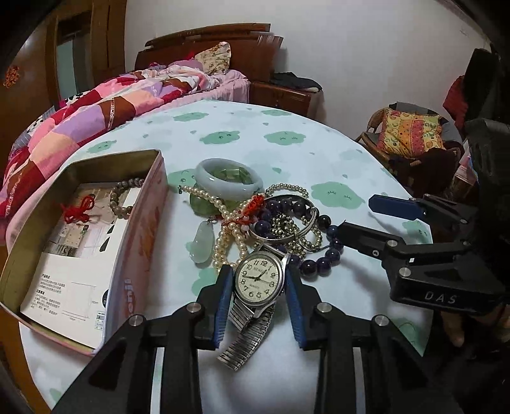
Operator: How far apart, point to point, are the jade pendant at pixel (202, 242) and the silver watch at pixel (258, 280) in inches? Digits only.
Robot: 2.6
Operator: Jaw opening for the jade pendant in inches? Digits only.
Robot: 0.7
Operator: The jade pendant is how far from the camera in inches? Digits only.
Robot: 6.3
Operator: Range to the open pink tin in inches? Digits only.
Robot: 5.8
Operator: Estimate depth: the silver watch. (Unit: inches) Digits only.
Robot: 4.5
